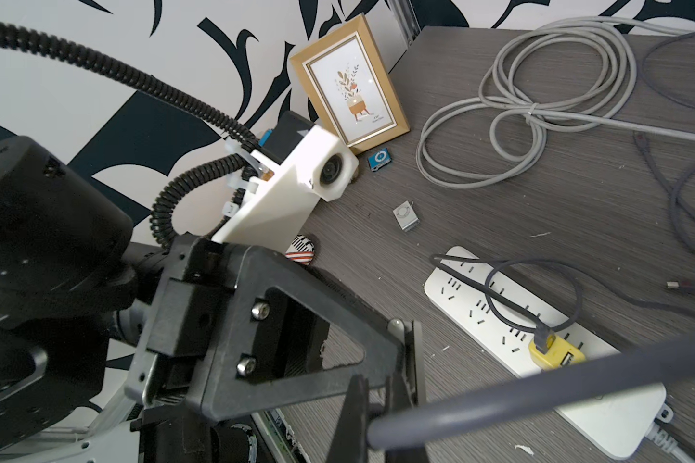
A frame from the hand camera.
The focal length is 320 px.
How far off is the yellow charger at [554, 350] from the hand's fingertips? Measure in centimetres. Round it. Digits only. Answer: 24
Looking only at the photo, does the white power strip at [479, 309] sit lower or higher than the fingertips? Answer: higher
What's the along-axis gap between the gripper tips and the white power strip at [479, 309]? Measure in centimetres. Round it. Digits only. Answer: 21
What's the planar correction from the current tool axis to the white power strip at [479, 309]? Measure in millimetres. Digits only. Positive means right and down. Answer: [109, 171]
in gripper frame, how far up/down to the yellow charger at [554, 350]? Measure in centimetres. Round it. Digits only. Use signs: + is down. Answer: 14
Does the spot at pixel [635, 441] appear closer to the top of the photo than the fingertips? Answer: no
